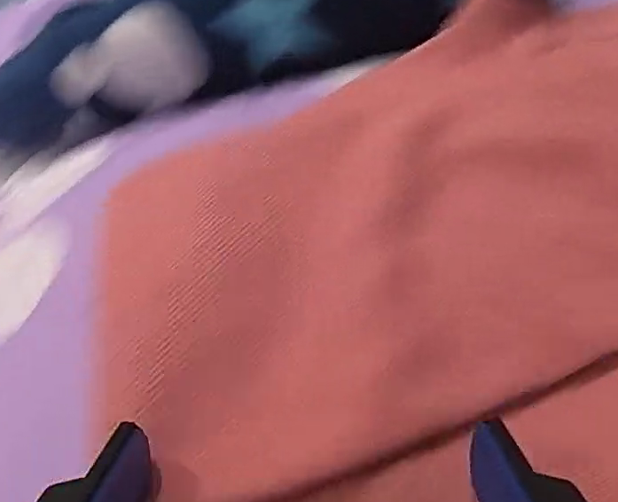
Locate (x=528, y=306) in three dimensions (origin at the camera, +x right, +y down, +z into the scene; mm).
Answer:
(62, 15, 146)

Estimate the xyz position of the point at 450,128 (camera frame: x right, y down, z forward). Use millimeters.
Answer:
(52, -46, 195)

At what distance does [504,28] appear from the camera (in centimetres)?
21.7

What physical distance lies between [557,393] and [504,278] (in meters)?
0.039

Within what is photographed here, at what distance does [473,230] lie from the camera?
0.166 meters

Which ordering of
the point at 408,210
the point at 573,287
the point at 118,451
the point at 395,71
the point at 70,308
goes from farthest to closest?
the point at 395,71, the point at 70,308, the point at 408,210, the point at 573,287, the point at 118,451

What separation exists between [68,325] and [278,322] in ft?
0.302

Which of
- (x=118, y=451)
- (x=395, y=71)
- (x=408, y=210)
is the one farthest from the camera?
(x=395, y=71)

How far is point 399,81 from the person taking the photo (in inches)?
8.63

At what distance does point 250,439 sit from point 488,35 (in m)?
0.191

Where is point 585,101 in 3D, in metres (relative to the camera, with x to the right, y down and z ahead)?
(0.108, -0.060, 0.189)

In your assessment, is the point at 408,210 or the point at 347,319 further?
the point at 408,210

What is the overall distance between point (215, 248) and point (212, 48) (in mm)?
153

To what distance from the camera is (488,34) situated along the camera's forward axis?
0.217m

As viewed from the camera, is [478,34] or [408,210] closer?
[408,210]

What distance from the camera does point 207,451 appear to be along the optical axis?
12.8 cm

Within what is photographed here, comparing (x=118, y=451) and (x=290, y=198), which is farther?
(x=290, y=198)

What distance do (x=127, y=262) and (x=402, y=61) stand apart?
0.473 ft

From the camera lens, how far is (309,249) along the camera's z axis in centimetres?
16.9

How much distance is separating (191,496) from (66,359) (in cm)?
9.0

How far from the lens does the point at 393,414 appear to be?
13.1 centimetres

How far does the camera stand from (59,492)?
0.085 metres

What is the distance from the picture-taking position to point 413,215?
0.569 ft
